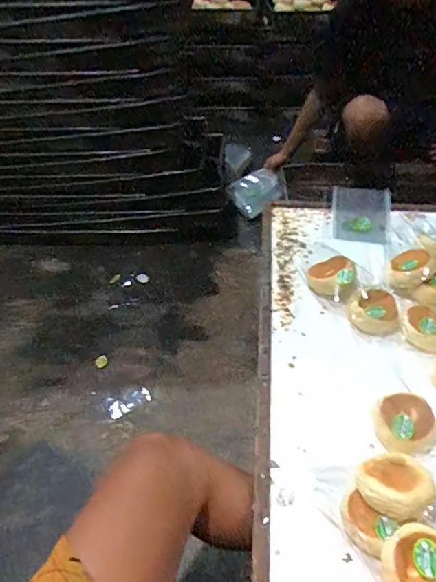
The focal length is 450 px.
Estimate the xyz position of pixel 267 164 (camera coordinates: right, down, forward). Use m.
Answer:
(0.177, -0.456, 1.614)

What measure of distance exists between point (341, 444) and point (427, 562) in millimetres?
193

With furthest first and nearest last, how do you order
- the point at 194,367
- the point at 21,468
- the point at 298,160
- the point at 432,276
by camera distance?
the point at 298,160 → the point at 194,367 → the point at 21,468 → the point at 432,276

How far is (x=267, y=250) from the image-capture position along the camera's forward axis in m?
0.986

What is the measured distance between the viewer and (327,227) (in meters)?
1.022

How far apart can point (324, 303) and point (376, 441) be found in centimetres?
27.7

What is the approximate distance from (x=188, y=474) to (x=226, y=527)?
0.087 metres

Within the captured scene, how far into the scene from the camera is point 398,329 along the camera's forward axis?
2.652ft

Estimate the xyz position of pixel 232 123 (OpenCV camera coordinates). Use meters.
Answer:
(0.049, -0.582, 1.561)

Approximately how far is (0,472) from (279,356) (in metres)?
0.644

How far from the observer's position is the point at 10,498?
92.3cm

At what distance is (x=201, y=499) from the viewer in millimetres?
579

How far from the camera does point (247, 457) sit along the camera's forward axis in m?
0.653

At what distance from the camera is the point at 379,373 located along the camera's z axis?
74.4 cm

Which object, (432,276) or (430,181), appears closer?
(432,276)

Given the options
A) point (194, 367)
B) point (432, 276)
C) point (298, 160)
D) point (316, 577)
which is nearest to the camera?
point (316, 577)

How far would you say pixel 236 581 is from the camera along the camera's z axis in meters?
0.544

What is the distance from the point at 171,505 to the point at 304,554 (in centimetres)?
18.7

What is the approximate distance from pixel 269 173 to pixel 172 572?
1.305 meters

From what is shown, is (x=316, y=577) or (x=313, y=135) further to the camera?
(x=313, y=135)

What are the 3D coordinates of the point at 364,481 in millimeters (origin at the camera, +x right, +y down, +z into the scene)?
(190, 246, 581)

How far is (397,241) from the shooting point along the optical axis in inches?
38.16

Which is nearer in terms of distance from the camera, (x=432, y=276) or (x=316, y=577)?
(x=316, y=577)
